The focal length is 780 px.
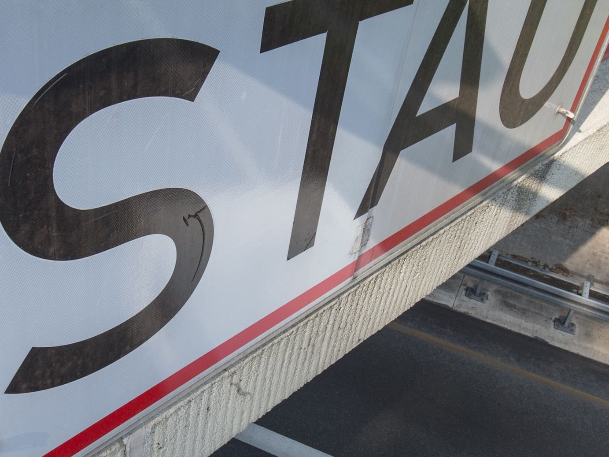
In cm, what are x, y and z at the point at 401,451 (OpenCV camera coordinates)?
(90, 207, 704)

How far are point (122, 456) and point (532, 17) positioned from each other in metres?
2.58

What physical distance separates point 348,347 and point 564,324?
6.03m

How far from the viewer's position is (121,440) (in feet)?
8.61

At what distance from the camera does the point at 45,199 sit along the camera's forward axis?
1.88 meters

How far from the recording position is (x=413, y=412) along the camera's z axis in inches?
295

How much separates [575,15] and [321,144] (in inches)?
78.3

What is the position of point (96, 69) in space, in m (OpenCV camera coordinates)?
(-0.48, -0.36, 1.84)

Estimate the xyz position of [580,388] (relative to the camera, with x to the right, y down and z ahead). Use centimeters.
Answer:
(301, 175, 824)

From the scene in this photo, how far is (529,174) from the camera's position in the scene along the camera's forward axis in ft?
15.0

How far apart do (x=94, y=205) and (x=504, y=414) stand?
654 centimetres

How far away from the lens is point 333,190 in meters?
2.91

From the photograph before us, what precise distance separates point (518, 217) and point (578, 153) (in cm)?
62

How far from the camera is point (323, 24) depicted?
95.6 inches

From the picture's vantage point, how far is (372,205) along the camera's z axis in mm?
3221

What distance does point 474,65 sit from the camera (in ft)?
10.9

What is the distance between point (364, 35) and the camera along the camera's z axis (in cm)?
262

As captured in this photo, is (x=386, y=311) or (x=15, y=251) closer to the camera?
(x=15, y=251)

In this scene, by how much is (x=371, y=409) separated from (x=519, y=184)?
11.8ft
